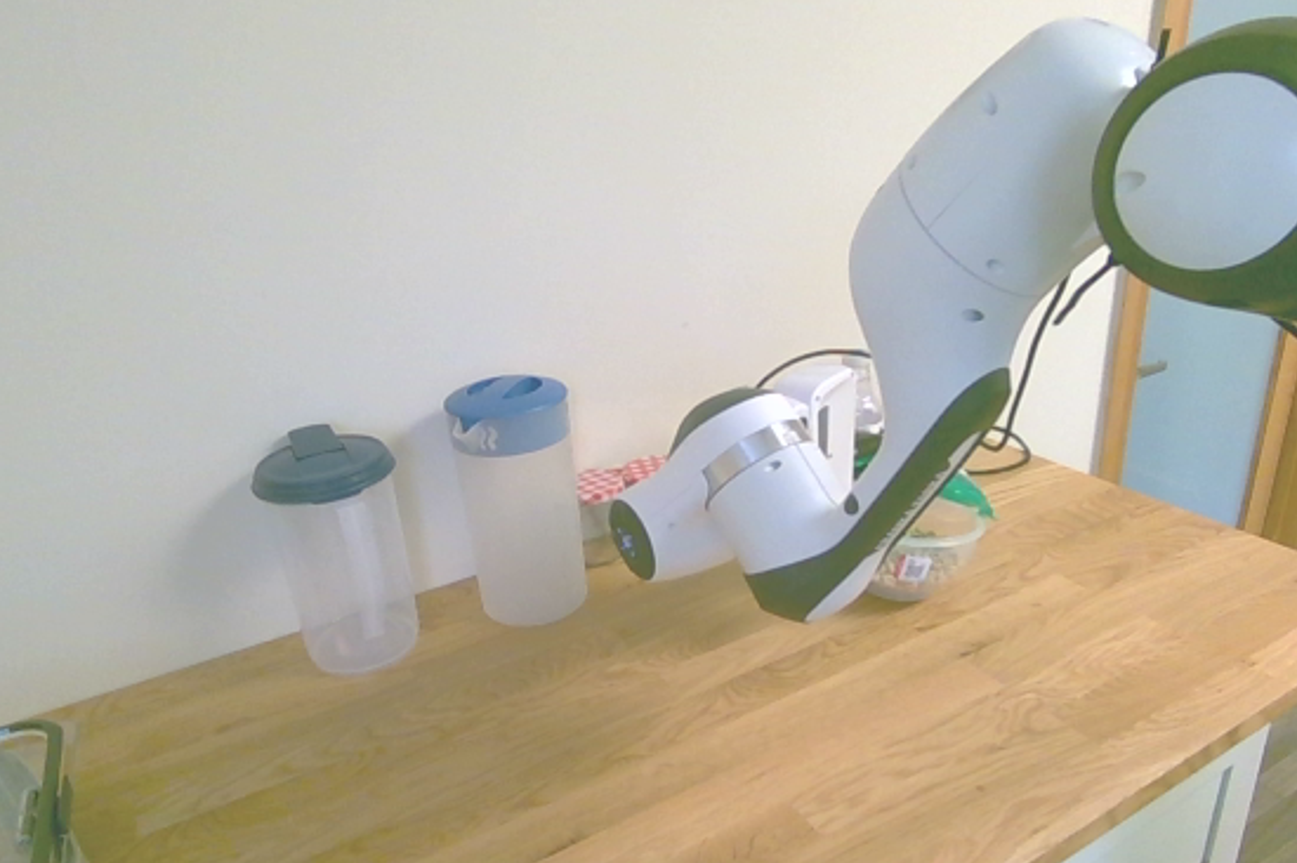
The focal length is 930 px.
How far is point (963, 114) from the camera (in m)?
0.457
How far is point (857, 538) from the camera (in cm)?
60.8
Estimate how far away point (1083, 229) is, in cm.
45.3
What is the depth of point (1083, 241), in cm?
45.7
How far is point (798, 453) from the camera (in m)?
0.667
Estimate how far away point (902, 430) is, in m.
0.551
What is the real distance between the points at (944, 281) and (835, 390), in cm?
32.9
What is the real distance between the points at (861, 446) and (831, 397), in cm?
8.5
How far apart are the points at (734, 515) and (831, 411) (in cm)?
19.9
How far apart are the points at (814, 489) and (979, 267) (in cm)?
22.3
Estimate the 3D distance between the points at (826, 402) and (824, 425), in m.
0.023
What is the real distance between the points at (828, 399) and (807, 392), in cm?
2.8
